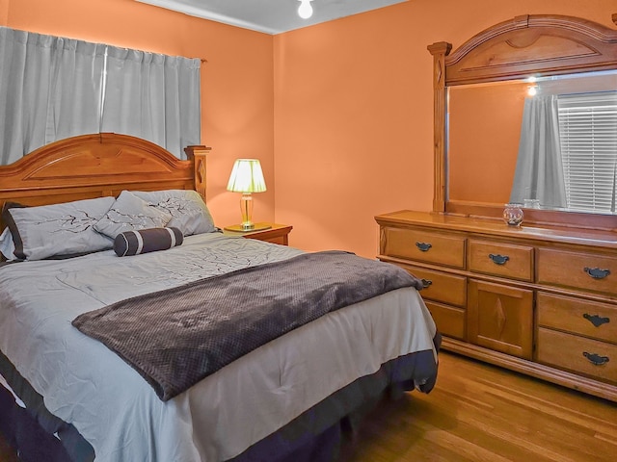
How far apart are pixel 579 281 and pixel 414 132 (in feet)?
5.35

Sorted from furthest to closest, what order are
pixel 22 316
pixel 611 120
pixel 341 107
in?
pixel 341 107
pixel 611 120
pixel 22 316

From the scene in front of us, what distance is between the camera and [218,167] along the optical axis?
4.22m

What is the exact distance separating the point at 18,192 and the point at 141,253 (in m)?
0.86

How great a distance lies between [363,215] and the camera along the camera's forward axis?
13.3 ft

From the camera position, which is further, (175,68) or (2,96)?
(175,68)

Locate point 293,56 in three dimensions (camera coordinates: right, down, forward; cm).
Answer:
(-14, -164, 443)

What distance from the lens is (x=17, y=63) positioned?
292cm

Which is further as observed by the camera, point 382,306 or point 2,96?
point 2,96

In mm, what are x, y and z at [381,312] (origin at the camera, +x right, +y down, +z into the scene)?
(343, 384, 2232)

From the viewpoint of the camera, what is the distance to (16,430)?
202cm

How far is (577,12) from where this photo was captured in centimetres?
281

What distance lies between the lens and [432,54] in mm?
3424

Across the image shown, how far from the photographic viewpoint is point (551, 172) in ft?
9.80

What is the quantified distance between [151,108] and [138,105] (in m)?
0.12

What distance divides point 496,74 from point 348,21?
56.1 inches

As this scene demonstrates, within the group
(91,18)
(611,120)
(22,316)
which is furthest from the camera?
(91,18)

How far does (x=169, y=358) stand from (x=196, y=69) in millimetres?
2993

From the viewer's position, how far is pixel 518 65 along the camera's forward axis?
3.03 meters

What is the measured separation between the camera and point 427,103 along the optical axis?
3.53 meters

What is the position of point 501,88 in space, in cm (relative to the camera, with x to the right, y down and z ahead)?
(128, -95, 314)

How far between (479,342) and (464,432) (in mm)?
823
